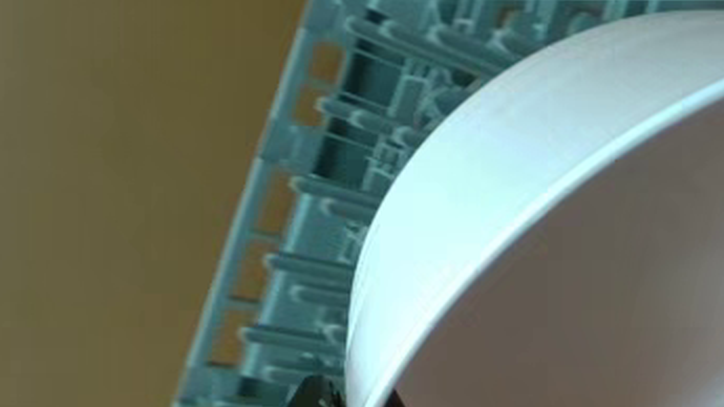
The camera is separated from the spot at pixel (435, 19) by 47.7 cm.
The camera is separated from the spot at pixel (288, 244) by 49.4 cm.
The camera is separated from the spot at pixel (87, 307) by 60.8 cm.
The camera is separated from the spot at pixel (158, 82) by 58.7 cm.
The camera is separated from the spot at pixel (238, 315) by 49.7 cm.
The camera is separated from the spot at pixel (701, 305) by 13.7 cm.
